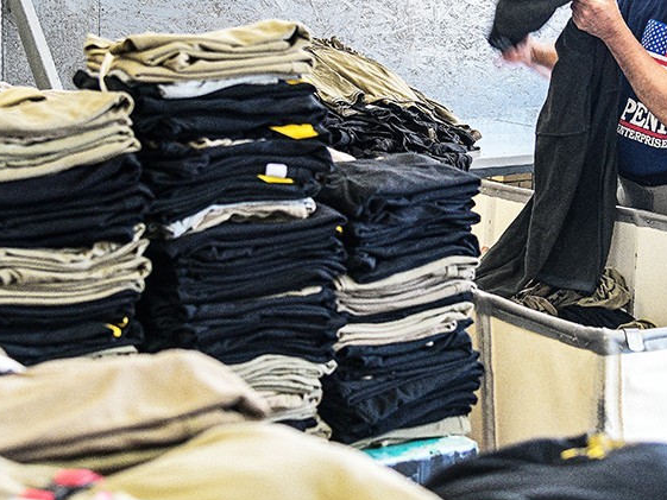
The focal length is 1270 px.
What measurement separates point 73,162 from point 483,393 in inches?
56.9

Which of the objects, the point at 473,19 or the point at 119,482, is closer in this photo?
the point at 119,482

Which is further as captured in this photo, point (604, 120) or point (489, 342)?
point (604, 120)

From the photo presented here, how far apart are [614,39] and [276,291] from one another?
1.54 m

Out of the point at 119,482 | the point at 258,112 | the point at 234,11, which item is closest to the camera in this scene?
the point at 119,482

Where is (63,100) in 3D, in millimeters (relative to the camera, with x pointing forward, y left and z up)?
(2224, 476, 264)

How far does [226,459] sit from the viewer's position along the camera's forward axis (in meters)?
1.06

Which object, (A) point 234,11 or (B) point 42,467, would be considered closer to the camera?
(B) point 42,467

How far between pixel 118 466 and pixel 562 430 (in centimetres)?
186

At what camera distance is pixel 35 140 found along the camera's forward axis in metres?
2.14

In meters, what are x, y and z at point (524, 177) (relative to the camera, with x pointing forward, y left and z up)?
(6.20, -0.92, 0.35)

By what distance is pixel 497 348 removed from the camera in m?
3.14

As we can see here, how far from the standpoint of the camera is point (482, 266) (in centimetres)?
396

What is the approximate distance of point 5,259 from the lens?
213cm

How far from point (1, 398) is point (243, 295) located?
3.94ft

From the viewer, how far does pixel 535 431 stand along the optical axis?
9.91 ft

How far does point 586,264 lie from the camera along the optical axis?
3.76m

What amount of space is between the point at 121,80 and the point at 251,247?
40 centimetres

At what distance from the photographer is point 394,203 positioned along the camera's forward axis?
8.41ft

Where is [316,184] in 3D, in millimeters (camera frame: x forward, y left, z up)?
(2474, 33, 127)

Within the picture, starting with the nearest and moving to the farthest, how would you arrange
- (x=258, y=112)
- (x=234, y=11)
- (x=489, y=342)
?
(x=258, y=112) → (x=489, y=342) → (x=234, y=11)

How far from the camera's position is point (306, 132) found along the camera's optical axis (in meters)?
2.46

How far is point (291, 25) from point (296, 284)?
1.63 feet
